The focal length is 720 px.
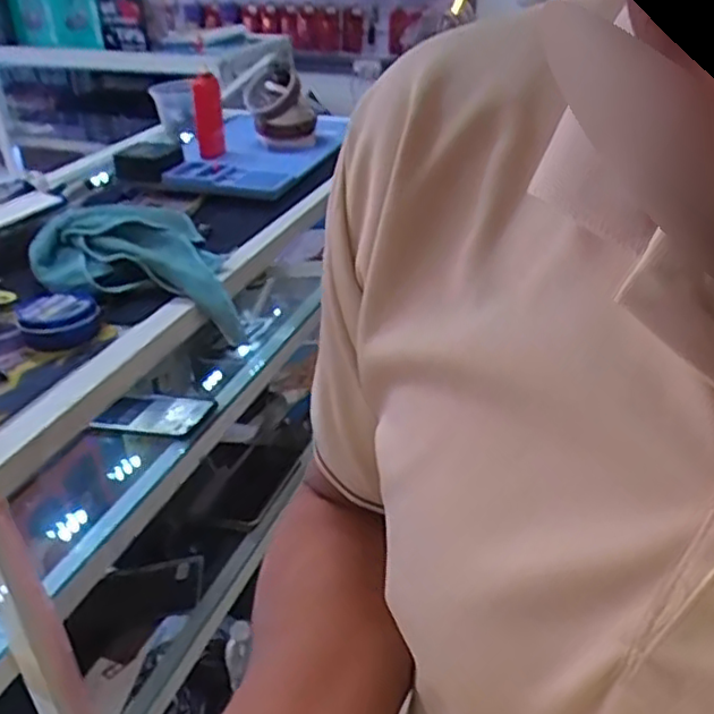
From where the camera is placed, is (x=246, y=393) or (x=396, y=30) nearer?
(x=246, y=393)

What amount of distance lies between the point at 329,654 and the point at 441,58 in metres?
0.249

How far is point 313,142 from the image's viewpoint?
1031 mm

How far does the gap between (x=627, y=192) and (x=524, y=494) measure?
88mm

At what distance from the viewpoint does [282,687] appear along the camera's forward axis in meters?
0.304

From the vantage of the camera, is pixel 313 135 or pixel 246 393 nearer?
pixel 246 393

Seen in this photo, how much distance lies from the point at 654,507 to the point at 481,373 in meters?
0.068

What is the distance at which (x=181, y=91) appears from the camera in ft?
3.770

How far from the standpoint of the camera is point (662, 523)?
17.2 centimetres

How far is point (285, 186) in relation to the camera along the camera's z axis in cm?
89.4

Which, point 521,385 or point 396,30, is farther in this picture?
point 396,30

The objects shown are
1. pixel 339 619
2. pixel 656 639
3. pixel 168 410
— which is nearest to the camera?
pixel 656 639

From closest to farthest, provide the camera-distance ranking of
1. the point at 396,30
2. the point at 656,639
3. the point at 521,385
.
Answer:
the point at 656,639 → the point at 521,385 → the point at 396,30

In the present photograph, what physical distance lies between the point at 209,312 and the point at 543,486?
50.8cm

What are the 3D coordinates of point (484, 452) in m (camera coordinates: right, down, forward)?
(0.039, 0.029, 0.220)

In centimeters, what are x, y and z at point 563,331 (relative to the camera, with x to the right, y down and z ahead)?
(5.8, -0.7, 20.2)

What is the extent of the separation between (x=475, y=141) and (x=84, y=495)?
3.054 feet

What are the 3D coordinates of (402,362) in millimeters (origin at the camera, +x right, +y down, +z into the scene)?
(16, 2, 255)

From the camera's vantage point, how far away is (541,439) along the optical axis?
205mm

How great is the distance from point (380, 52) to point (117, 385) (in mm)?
2435

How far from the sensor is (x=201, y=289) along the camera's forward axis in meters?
0.675

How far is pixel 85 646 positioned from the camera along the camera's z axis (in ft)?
2.851

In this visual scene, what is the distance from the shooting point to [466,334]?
23.1cm
